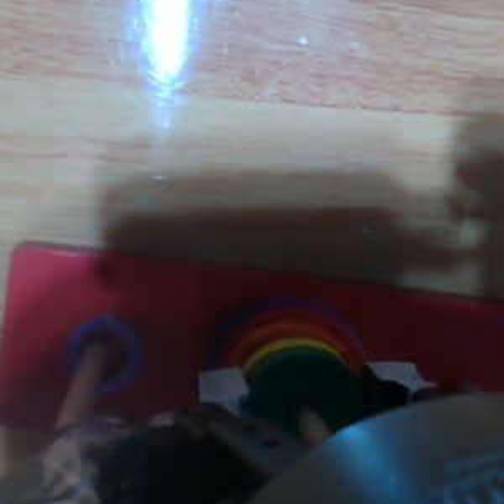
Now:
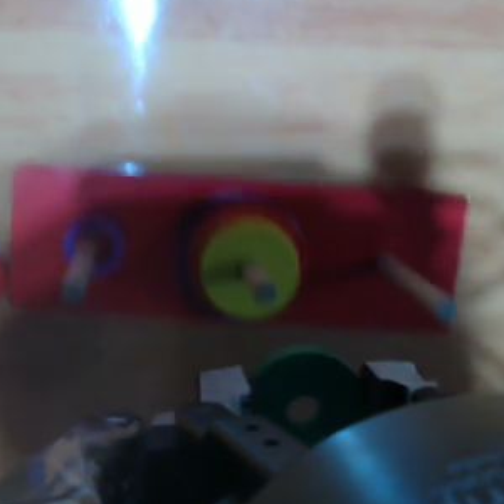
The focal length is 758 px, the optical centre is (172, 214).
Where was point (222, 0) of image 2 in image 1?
[266, 51]
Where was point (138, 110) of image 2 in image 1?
[158, 179]
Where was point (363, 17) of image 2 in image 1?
[440, 77]
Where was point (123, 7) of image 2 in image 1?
[145, 55]
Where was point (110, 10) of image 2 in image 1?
[128, 59]
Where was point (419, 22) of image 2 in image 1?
out of view
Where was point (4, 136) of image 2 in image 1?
out of view
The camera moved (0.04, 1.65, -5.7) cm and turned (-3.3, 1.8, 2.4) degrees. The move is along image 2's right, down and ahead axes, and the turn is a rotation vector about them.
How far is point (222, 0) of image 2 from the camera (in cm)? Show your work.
Same point in image 1: (266, 51)
Lens distortion: small
Without the rotation = (266, 51) rotated by (3.3, -1.8, -2.4) degrees = (235, 2)
Disparity in x = 235 - 222 = 13 px
Pixels from centre = 235 - 172 = 63 px
Depth = (focal length × move right - pixels from centre × move ahead) / disparity = (758 × 0.04 - 63 × (-5.7)) / 13 = (30.32 - (-359.1)) / 13 = 389.42 / 13 = 30.0 cm
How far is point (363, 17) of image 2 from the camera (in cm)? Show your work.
Same point in image 1: (440, 77)
Lens distortion: small
Without the rotation = (440, 77) rotated by (3.3, -1.8, -2.4) degrees = (410, 22)
Disparity in x = 410 - 363 = 47 px
Pixels from centre = 410 - 172 = 238 px
Depth = (focal length × move right - pixels from centre × move ahead) / disparity = (758 × 0.04 - 238 × (-5.7)) / 47 = (30.32 - (-1356.6)) / 47 = 1386.92 / 47 = 29.5 cm
